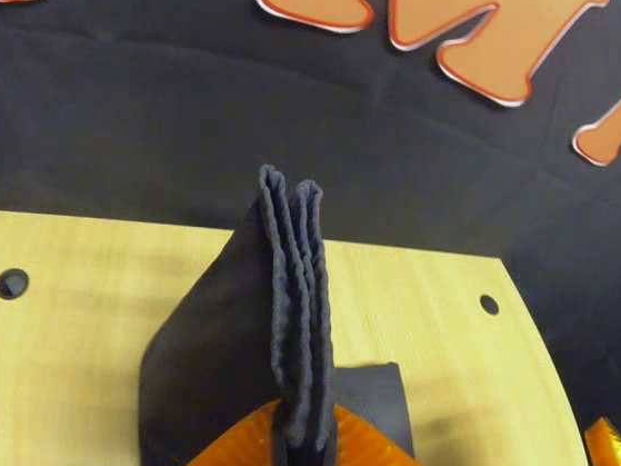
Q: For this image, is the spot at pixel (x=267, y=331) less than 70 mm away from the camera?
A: no
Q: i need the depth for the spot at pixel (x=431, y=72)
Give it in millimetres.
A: about 376 mm
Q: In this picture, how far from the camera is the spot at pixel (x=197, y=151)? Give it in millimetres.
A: about 445 mm
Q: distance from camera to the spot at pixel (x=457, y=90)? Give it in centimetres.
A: about 39.6 cm
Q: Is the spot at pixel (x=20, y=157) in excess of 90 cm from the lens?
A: no
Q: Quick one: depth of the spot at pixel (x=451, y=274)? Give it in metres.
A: about 0.710 m
